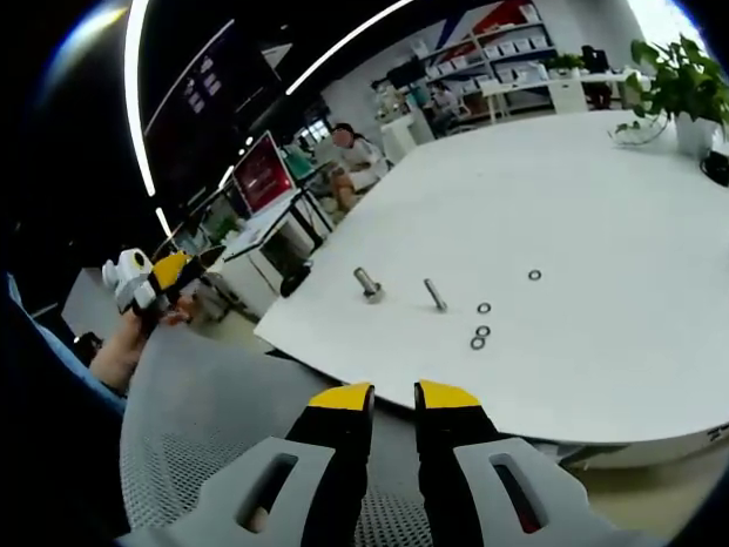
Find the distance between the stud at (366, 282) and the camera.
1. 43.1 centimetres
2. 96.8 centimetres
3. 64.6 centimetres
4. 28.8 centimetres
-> 1. 43.1 centimetres
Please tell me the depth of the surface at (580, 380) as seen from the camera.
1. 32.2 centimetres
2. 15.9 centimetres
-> 2. 15.9 centimetres
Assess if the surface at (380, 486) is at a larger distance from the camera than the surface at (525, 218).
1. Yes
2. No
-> 2. No
